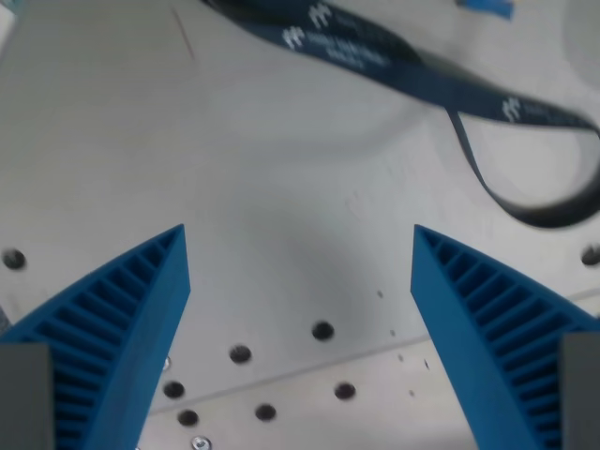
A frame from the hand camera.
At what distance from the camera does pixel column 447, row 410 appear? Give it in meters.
The camera is 0.48 meters from pixel column 447, row 410.
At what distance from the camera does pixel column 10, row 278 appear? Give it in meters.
The camera is 0.43 meters from pixel column 10, row 278.
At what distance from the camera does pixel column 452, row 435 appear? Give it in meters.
The camera is 0.49 meters from pixel column 452, row 435.
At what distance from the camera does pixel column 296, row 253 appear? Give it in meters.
The camera is 0.42 meters from pixel column 296, row 253.
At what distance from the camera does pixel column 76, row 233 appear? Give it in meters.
The camera is 0.42 meters from pixel column 76, row 233.
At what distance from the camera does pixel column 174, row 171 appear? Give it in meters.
The camera is 0.40 meters from pixel column 174, row 171.
